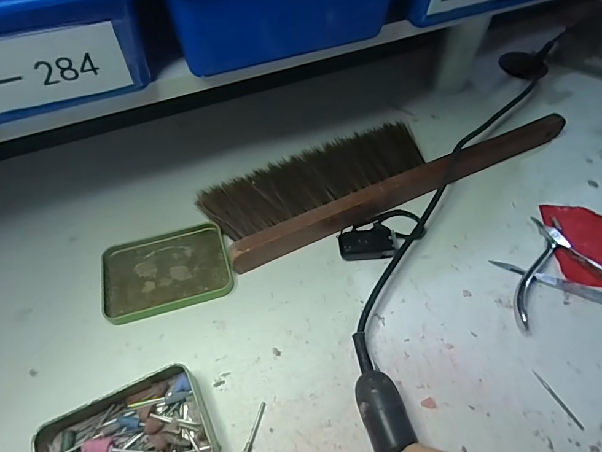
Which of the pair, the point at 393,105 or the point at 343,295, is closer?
the point at 343,295

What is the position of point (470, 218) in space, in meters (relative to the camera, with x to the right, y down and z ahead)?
(0.155, -0.007, 0.362)

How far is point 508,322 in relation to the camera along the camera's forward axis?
30.0cm

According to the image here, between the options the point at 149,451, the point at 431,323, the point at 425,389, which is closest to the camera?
the point at 149,451

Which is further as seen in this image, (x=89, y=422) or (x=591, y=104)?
(x=591, y=104)

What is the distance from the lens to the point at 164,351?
287 mm

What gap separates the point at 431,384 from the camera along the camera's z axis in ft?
0.898

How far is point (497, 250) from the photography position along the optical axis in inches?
13.42

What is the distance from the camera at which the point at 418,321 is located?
0.302m

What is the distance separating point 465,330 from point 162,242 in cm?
25.5

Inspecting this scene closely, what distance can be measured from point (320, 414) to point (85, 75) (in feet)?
0.820

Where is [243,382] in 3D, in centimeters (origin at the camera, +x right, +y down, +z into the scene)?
(-4.0, 10.8, 27.5)

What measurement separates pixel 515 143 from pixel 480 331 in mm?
205

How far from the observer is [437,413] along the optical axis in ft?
0.861

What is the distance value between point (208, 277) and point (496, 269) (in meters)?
0.236

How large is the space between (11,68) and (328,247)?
0.791 feet

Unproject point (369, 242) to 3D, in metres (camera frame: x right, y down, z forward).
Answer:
(0.056, 0.013, 0.324)

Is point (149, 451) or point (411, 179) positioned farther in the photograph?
point (411, 179)

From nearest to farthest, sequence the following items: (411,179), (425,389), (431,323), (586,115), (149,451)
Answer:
(149,451) < (425,389) < (431,323) < (411,179) < (586,115)

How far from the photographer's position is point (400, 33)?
0.300m

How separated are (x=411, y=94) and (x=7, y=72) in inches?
15.50

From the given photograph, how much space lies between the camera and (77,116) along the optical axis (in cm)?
24.8

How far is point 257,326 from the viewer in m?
0.298
